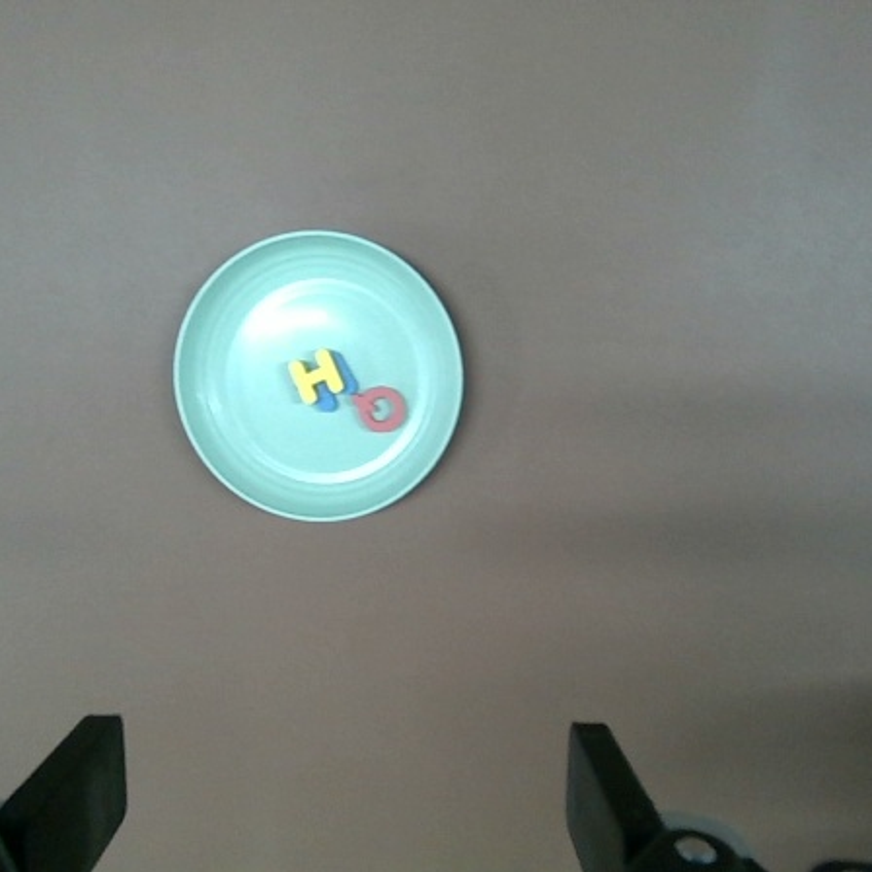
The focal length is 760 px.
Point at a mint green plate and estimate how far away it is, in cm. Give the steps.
Location: (331, 456)
Endpoints: (318, 232), (318, 520)
Size in pixels = 520 - 232 = 288 px
True size ≈ 19.8 cm
Depth = focal length * true size / size in pixels = 760 * 19.8 / 288 = 52.2 cm
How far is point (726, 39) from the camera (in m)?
0.488
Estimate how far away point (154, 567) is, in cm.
57.9
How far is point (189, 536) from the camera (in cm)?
57.2
